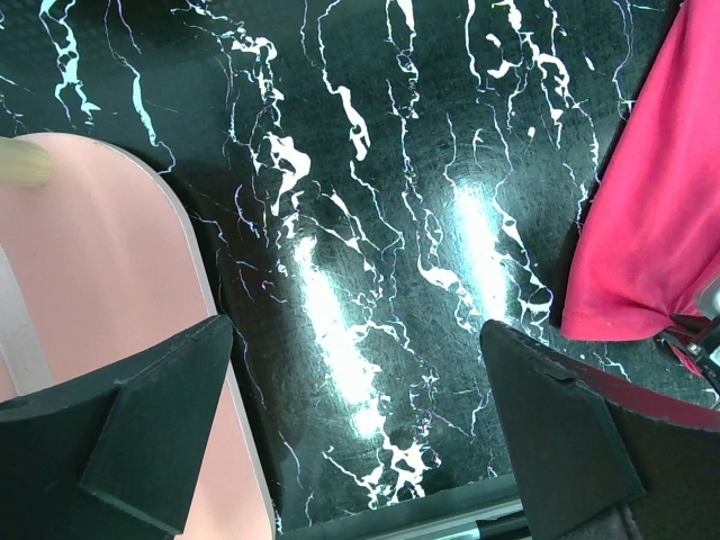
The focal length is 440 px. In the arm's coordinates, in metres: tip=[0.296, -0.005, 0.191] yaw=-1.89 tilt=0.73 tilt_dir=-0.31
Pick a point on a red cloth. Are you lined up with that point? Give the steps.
Red cloth: at (648, 248)
Going straight down, the gripper lands at: (360, 266)
Offset right in the image ≈ 0.208 m
Offset up in the image ≈ 0.016 m
Image right, in the arm's axes = (cos(yaw), sin(yaw)) = (cos(-1.89), sin(-1.89)) = (-0.314, -0.949)
Image up, in the arm's axes = (-sin(yaw), cos(yaw)) = (0.949, -0.314)
Move = offset right × image right + offset up × image up = 0.208 × (-0.314, -0.949) + 0.016 × (0.949, -0.314) = (-0.050, -0.202) m
Goal = tip + move = (0.296, -0.005) + (-0.050, -0.202) = (0.246, -0.207) m
Distance to move = √((-0.050)² + (-0.202)²) = 0.208 m
Lined up (within 0.02 m)? 0.208 ≥ 0.02, so no
